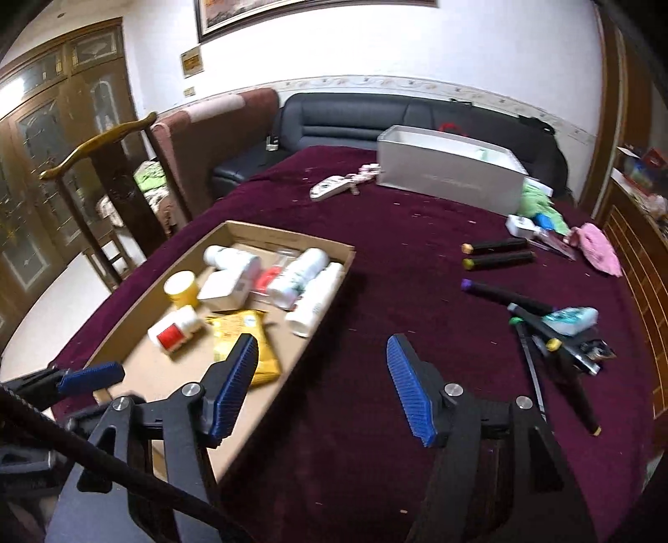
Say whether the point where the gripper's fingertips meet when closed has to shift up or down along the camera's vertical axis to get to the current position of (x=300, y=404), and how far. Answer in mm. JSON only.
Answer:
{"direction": "down", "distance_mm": 78}

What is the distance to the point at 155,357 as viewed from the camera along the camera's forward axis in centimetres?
23.7

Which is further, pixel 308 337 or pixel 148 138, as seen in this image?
pixel 148 138

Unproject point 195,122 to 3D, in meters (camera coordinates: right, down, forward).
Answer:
(-0.656, -0.798, 1.060)

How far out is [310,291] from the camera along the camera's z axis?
0.263 meters

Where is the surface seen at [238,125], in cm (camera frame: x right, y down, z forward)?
(-50.6, -91.4, 133.2)

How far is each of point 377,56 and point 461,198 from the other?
4.684 feet

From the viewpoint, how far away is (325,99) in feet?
4.371

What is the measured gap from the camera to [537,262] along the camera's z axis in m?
0.305

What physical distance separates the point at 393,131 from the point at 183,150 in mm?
1087

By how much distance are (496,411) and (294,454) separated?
6.69 inches

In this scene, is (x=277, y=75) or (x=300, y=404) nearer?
(x=300, y=404)

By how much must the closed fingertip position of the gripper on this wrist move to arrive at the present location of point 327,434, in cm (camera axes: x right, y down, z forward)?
(0.5, 9.7, 5.6)

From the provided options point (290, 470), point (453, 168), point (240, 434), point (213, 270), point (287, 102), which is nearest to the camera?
point (290, 470)

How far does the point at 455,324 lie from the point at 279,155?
1.457m

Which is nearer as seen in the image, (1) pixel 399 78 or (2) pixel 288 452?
(2) pixel 288 452

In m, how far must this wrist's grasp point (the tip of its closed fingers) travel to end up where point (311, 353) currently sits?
0.122

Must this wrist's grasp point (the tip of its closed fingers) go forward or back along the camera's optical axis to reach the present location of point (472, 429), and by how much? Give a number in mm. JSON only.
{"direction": "back", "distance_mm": 76}

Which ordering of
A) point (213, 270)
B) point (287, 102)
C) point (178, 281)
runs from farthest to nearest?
1. point (287, 102)
2. point (213, 270)
3. point (178, 281)

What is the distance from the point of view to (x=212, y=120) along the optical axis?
1.152 m

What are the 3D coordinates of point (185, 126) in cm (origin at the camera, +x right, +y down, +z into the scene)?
(-68.6, -75.2, 102.1)

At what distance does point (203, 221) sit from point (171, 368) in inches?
11.37

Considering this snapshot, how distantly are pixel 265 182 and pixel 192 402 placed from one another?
0.523 m

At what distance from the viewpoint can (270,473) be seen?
159 millimetres

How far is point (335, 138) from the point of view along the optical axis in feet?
4.537

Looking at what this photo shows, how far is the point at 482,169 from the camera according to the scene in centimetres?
36.0

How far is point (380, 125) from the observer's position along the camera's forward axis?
1257 mm
